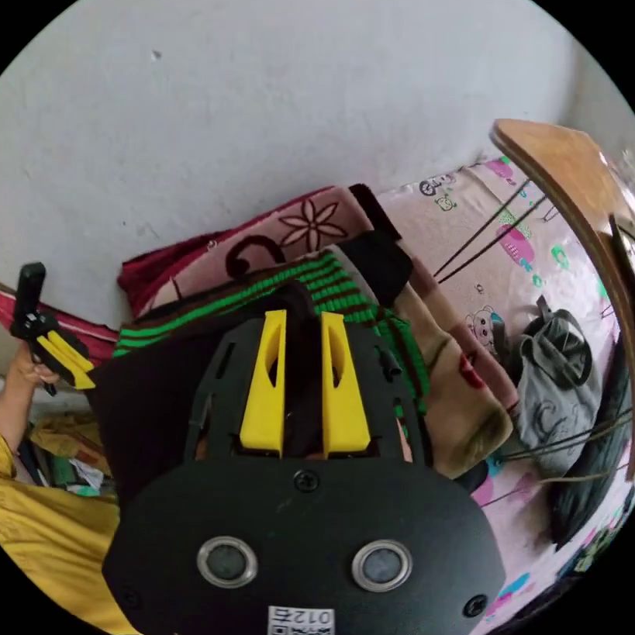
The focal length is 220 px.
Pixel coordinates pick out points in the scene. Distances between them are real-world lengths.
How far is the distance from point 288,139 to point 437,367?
50.1 centimetres

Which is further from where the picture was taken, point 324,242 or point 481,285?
point 481,285

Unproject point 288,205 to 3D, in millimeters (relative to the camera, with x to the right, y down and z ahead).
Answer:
(-61, -243, 434)

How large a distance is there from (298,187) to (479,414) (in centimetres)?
59.0

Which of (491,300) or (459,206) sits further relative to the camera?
(459,206)

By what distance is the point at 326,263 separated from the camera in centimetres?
30.4

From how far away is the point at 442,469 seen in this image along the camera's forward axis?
25.0 centimetres

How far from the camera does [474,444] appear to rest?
0.802ft

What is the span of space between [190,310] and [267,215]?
26.4 centimetres

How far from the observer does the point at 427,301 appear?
37.7 cm

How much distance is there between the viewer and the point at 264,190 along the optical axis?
1.456 feet

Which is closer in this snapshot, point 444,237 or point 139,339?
point 139,339

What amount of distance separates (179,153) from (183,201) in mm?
111

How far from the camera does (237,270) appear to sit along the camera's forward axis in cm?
40.9

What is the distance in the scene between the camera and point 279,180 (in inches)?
17.24

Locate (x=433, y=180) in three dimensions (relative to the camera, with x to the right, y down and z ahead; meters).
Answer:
(0.448, -0.506, 0.660)

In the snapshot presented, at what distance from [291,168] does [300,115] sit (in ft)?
0.415

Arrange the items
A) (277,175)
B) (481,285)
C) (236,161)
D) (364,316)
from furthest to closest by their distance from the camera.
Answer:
(481,285)
(277,175)
(236,161)
(364,316)

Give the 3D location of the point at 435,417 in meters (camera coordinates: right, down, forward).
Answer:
(0.174, 0.145, 0.276)

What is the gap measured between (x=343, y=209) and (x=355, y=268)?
0.172 metres

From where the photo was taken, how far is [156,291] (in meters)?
0.404

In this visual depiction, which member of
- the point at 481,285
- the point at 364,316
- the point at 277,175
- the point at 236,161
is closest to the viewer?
the point at 364,316

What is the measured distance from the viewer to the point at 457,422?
0.263m
